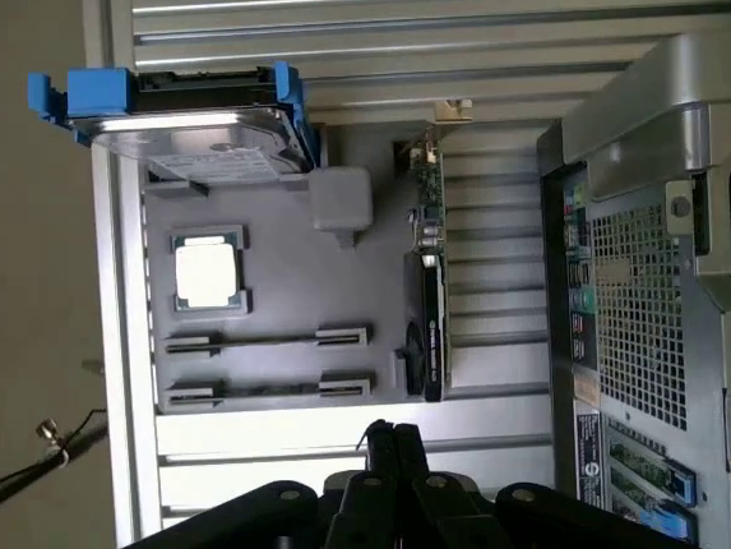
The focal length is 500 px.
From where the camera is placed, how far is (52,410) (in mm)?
1195

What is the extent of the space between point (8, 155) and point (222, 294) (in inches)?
47.30

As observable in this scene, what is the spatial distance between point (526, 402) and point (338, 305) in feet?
0.52

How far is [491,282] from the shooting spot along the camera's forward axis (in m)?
0.38

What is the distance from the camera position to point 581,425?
36.1 centimetres

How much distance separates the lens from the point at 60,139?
3.979ft

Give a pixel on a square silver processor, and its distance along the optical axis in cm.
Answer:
(208,271), 35.1 cm

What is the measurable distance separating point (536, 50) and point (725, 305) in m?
0.25

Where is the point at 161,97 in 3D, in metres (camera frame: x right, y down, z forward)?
(-0.090, -0.077, 0.219)

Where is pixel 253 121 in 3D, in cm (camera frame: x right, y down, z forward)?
(-5.1, -6.9, 22.9)

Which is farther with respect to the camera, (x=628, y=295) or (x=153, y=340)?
(x=153, y=340)

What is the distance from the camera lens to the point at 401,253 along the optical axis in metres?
0.36

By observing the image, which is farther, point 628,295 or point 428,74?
point 428,74

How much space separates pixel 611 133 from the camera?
0.868 feet

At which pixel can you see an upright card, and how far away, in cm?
[429, 287], 29.5 cm

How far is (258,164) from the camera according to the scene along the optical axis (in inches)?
11.79

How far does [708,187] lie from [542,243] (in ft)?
0.50

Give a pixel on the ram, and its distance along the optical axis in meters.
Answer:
[265,342], 0.352 meters

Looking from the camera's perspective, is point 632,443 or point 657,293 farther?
point 632,443

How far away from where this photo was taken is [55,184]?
1208 millimetres
